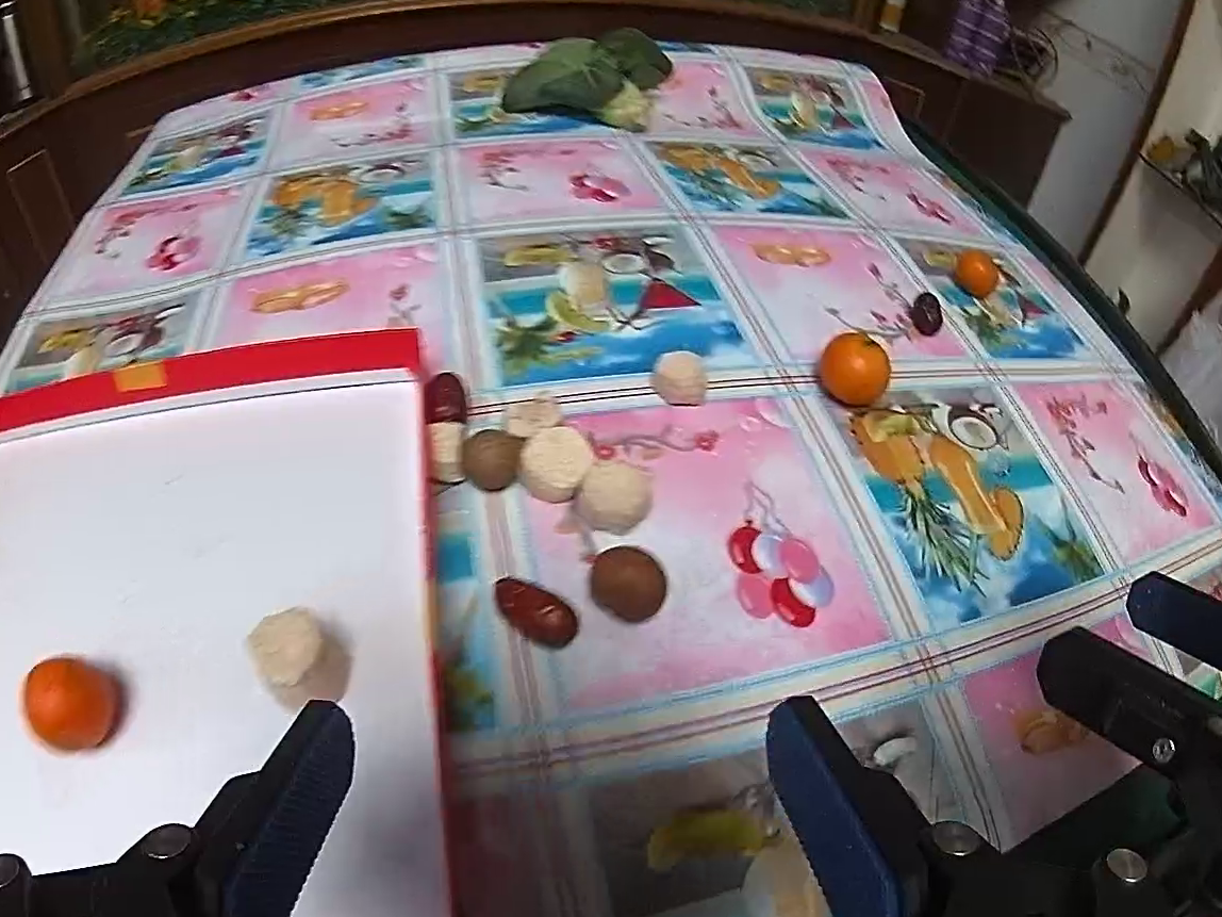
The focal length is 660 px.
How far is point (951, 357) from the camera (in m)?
0.336
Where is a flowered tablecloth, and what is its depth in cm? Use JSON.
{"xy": [925, 488], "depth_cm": 27.5}
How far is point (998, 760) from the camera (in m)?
0.202
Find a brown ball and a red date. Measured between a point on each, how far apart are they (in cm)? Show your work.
Brown ball: pixel (631, 584), depth ≈ 22.6 cm
Red date: pixel (534, 610), depth ≈ 21.9 cm
Gap across the image ≈ 3.4 cm
Depth gap = 22.6 − 21.9 = 0.7 cm
Total distance = √(gap across the image² + depth gap²) = √(3.4² + 0.7²) = 3.5 cm
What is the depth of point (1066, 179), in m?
1.260
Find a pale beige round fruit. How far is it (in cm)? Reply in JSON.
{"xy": [292, 652], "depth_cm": 19.1}
